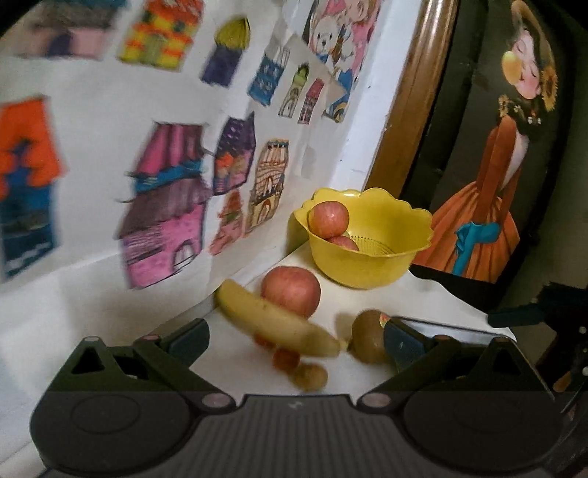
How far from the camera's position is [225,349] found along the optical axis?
0.244 metres

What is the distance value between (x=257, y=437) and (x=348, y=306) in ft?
1.130

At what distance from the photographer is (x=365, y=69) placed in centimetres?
43.1

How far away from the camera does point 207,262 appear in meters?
0.227

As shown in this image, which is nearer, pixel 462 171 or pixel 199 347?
pixel 199 347

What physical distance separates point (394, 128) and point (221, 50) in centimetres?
46.2

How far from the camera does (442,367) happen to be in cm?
7.2

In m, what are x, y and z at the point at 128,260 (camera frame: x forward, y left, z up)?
(0.150, 0.106, -0.004)

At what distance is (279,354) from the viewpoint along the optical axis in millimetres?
244

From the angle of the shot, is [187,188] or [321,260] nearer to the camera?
[187,188]

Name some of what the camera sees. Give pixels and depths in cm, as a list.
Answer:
- glossy yellow plastic bowl (367, 257): 34.4 cm

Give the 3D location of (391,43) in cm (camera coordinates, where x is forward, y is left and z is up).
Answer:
(42.6, -20.6, 45.4)

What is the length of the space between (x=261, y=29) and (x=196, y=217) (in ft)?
0.501

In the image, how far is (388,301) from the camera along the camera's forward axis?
428mm

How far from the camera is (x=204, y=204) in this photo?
0.198 m

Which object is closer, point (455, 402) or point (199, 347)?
point (455, 402)

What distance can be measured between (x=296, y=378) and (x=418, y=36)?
0.659 metres

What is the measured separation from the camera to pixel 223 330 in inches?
10.37
